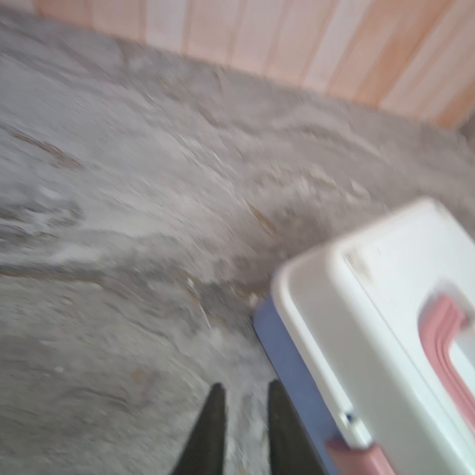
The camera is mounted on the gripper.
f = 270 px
Identify whether the handle at pixel x=442, y=320 is left or right of the gripper in the image.
=> right
How far must I push the gripper forward so the fingertips line up with the handle at pixel x=442, y=320 in centimetres? Round it. Digits only.
=> 6
